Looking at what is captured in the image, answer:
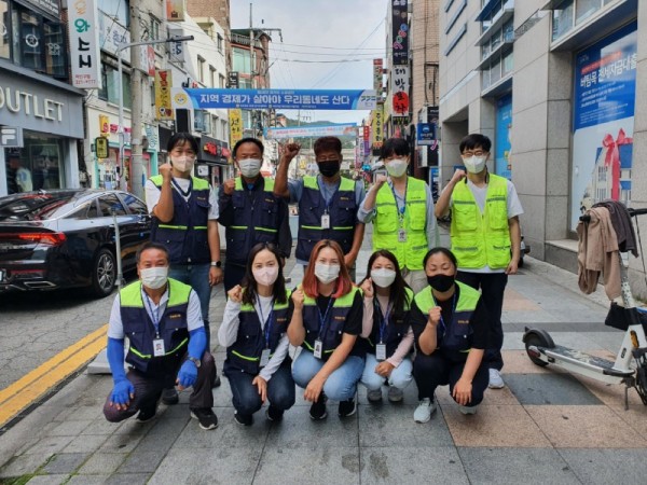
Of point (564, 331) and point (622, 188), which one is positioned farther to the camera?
point (622, 188)

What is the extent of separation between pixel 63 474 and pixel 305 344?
58.8 inches

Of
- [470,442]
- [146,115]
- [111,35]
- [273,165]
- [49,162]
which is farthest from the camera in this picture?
[273,165]

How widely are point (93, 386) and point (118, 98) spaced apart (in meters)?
19.0

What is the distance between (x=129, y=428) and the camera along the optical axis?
321 centimetres

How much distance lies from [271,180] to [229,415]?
176cm

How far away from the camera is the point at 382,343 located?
338 cm

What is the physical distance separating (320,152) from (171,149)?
3.49 feet

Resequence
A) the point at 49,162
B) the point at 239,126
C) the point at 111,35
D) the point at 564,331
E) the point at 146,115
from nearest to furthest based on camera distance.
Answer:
the point at 564,331 → the point at 49,162 → the point at 111,35 → the point at 146,115 → the point at 239,126

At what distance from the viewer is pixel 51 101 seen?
15.9m

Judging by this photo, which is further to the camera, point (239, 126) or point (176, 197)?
point (239, 126)

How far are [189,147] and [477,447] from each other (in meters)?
2.71

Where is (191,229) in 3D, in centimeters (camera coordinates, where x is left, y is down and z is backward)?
(95, -10, -374)

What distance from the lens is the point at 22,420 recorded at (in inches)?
137

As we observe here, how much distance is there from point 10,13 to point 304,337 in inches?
620

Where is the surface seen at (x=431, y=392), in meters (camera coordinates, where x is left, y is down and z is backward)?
(-0.67, 0.94, -3.23)

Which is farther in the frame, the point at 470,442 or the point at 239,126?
the point at 239,126

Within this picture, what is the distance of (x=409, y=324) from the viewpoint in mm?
3387

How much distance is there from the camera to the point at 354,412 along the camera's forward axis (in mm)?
3295

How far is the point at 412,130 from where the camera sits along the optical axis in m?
24.4

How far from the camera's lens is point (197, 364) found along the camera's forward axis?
10.2ft

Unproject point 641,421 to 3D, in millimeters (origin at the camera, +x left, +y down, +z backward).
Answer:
(-1892, 1070, -3098)

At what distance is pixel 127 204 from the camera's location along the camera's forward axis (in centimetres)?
827
